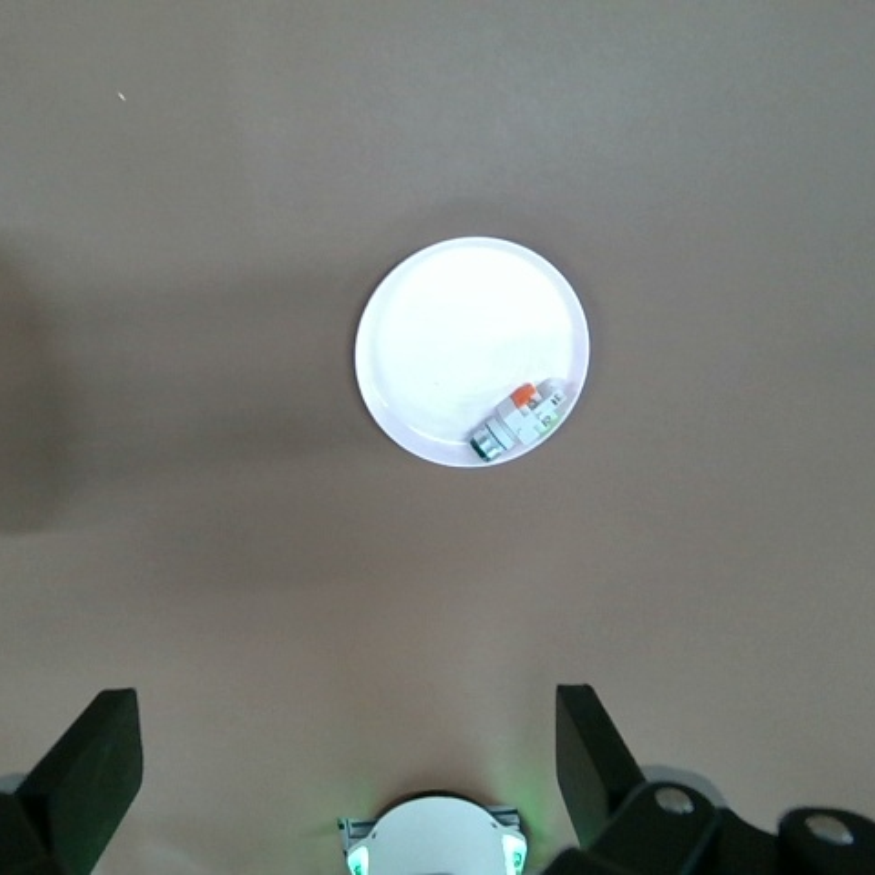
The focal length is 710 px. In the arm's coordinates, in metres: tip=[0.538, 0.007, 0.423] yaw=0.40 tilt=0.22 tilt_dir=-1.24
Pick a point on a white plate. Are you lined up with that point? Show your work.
White plate: at (473, 319)
Spot straight below the gripper: (382, 341)
Error right in the picture ≈ 0.072 m
Error up in the picture ≈ 0.017 m
Picture right, in the arm's axes = (cos(yaw), sin(yaw)) = (cos(0.40), sin(0.40)) = (0.921, 0.389)
Picture up, in the arm's axes = (-sin(yaw), cos(yaw)) = (-0.389, 0.921)
Move = error right * picture right + error up * picture up = 0.072 * (0.921, 0.389) + 0.017 * (-0.389, 0.921) = (0.060, 0.044) m
Goal = tip + move = (0.538, 0.007) + (0.060, 0.044) = (0.598, 0.051) m
Distance to move = sqrt(0.060^2 + 0.044^2) = 0.074 m
Lined up (within 0.02 m)? 0.074 >= 0.02, so no
